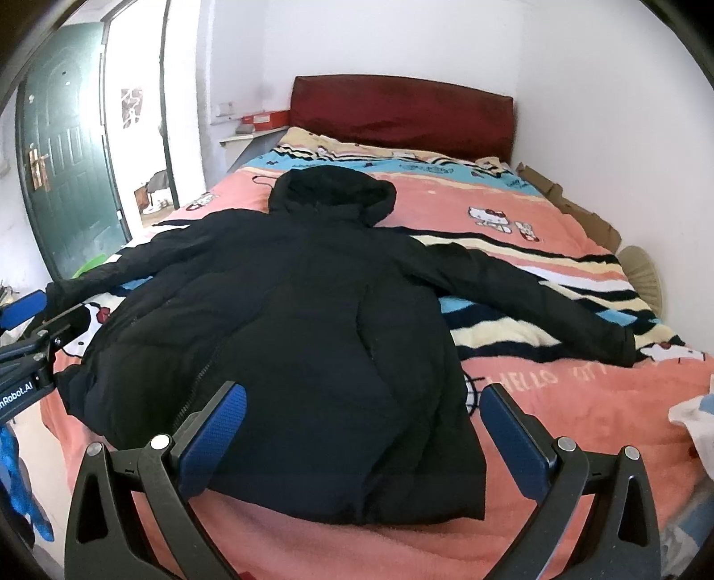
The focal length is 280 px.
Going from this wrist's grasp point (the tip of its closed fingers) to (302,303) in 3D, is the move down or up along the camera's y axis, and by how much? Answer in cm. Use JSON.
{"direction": "up", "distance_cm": 3.8}

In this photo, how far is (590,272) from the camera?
0.53m

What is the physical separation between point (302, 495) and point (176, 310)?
276mm

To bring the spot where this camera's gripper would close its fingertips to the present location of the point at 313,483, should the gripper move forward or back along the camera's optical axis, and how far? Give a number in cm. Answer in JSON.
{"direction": "forward", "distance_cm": 3.6}

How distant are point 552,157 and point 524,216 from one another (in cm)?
55.1

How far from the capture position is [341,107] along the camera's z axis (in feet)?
4.55

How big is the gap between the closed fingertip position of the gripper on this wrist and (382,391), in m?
0.11

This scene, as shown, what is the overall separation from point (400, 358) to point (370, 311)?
0.312 feet

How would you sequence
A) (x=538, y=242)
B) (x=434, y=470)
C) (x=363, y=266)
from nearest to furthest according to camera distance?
(x=434, y=470), (x=363, y=266), (x=538, y=242)

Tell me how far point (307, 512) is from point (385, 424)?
3.71 inches

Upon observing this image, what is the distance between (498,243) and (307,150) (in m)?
1.20

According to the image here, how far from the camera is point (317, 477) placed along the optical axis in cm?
16.8

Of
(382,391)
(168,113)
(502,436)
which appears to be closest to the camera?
(502,436)

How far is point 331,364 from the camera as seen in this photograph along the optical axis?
25.2cm

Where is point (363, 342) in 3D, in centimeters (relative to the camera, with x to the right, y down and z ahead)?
(0.0, 4.0, 28.9)

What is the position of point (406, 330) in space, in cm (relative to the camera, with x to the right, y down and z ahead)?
(5.0, 3.0, 31.7)

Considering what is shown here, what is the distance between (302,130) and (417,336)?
1.69 m

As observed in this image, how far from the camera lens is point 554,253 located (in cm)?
61.3

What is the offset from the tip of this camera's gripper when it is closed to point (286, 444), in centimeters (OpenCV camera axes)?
(-6.0, 7.0, 5.6)

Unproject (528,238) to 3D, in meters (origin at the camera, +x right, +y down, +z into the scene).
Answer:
(0.485, -0.196, 0.687)

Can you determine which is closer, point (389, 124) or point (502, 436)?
point (502, 436)

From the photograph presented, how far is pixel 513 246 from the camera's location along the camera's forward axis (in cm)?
62.6

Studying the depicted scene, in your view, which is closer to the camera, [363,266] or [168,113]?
[363,266]

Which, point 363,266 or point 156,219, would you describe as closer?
point 363,266

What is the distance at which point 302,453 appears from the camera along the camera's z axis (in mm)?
181

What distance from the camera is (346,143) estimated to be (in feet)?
4.80

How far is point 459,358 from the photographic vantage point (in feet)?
1.01
